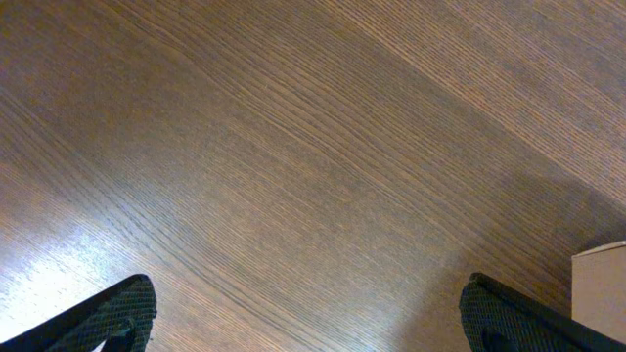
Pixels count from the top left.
the box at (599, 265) left/right from fingers = 0.220 m right
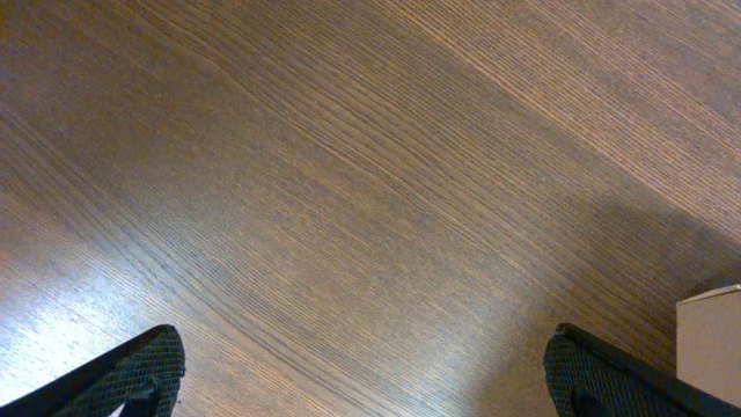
the box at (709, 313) left/right from fingers = 0.217 m right
